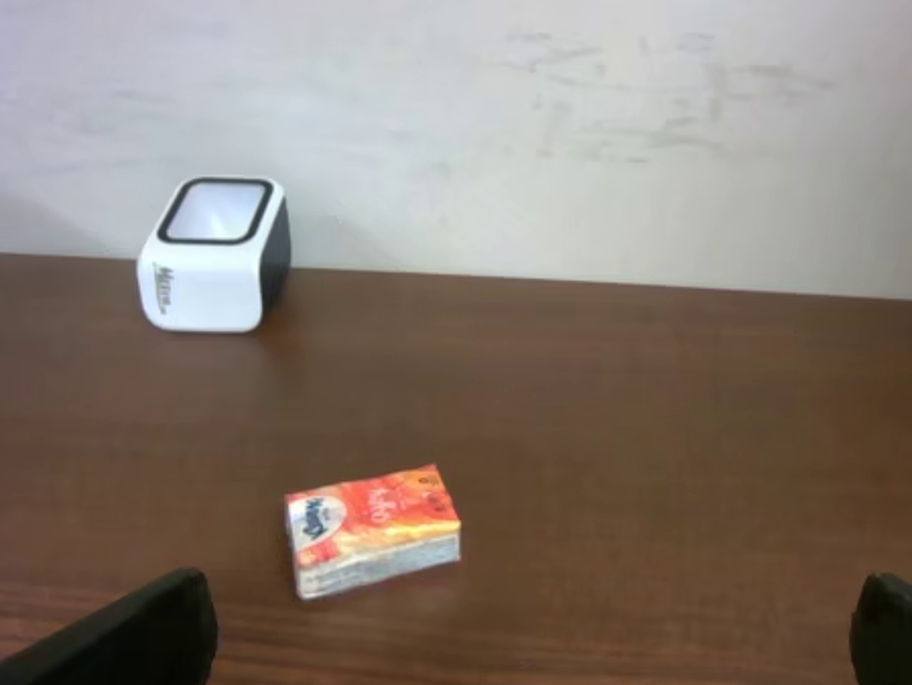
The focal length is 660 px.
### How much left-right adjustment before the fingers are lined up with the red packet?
7.3 cm left, roughly.

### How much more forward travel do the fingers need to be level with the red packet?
The red packet is 16.8 cm ahead.

